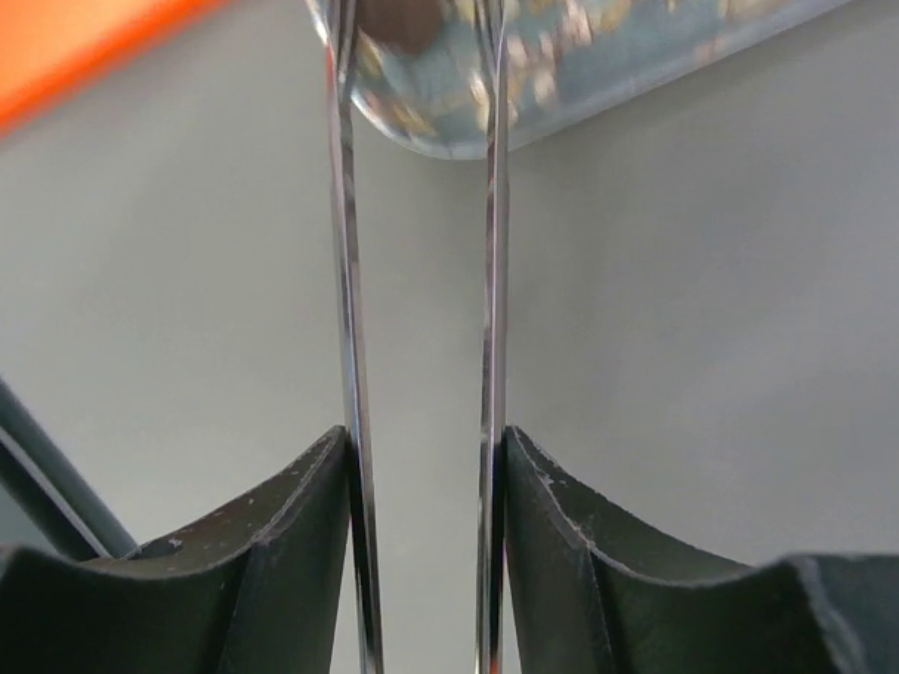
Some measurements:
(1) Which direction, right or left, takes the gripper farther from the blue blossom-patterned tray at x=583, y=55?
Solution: left
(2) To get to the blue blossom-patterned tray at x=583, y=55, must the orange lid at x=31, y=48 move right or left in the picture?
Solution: right
